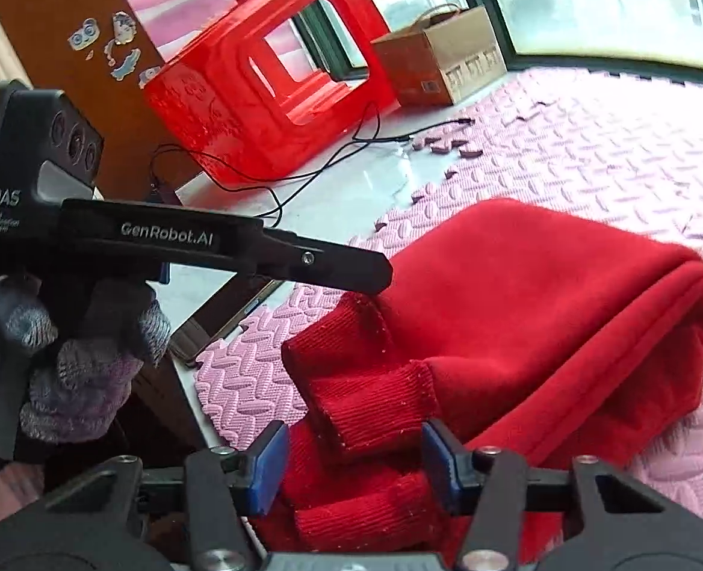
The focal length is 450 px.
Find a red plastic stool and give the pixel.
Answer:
(263, 75)

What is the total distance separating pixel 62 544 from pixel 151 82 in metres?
0.848

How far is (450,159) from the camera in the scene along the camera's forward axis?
547mm

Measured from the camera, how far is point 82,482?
0.233 ft

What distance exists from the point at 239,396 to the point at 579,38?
761mm

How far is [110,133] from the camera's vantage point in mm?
921

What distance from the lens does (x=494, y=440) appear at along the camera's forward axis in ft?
0.475

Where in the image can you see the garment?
(534,316)

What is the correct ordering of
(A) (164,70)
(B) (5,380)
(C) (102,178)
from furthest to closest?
(C) (102,178) → (A) (164,70) → (B) (5,380)

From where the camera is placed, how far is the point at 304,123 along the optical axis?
0.734 meters

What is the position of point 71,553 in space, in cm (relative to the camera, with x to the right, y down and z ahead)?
(-4.1, 3.8, 4.7)

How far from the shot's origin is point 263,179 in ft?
2.506

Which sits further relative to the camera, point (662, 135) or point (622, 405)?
point (662, 135)

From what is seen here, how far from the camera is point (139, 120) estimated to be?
3.102ft

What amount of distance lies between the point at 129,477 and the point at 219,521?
25 mm

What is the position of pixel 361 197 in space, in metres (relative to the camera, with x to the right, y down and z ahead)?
(0.012, -0.112, 0.558)

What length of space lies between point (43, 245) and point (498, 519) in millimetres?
182

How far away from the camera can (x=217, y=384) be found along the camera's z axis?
372 millimetres

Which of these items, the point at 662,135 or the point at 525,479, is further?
the point at 662,135
